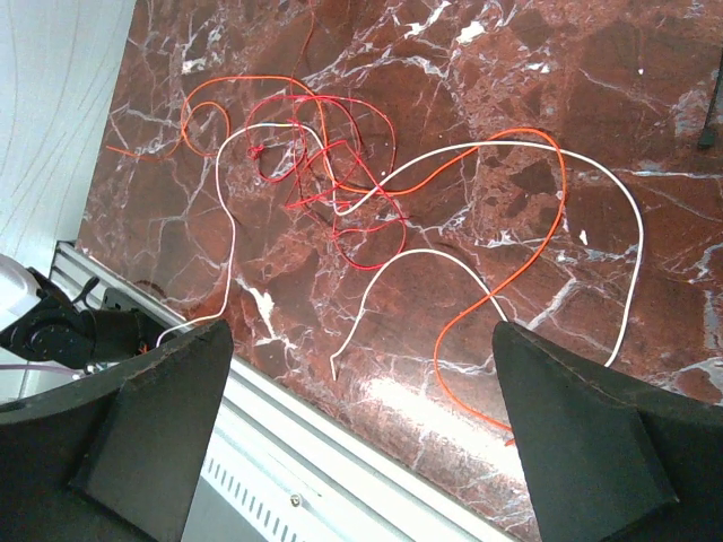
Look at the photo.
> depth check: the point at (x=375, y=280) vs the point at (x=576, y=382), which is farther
The point at (x=375, y=280), I'd say.
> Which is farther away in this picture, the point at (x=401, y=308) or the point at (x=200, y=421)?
The point at (x=401, y=308) is the more distant one.
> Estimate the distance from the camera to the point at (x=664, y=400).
The depth is 78 millimetres.
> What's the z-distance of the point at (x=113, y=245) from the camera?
616 millimetres from the camera.
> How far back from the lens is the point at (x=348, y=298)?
370 millimetres or so.
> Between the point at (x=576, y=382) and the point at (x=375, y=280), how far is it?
Close to 269 millimetres.
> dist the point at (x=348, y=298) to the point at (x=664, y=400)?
299 millimetres or so.
